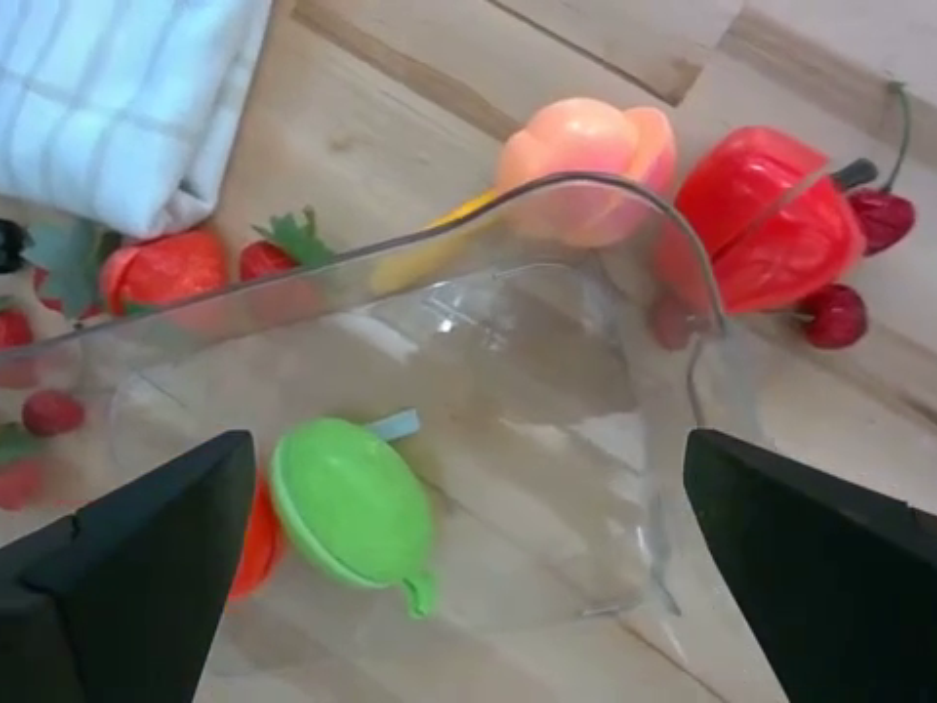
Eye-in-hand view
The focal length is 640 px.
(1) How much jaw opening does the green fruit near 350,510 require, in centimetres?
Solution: 4.9 cm.
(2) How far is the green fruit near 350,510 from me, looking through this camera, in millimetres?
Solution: 230 mm.
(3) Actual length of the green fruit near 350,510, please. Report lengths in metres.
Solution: 0.070 m.
